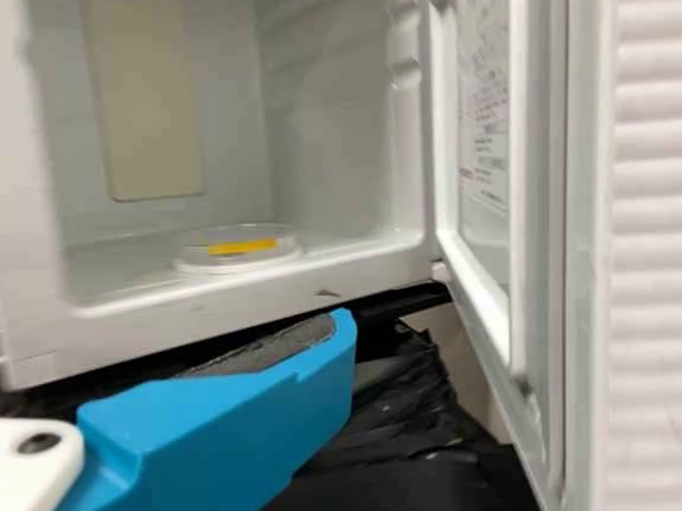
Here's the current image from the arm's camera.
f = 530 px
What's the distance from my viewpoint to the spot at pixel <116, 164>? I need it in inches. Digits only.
21.5
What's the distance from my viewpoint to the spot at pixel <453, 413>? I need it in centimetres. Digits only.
34.4
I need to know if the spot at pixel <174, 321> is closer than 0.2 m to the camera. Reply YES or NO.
NO.
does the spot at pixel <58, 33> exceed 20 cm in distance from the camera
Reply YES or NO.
YES.
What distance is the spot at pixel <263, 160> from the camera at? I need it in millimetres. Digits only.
613
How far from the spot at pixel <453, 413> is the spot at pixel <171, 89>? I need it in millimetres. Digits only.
427
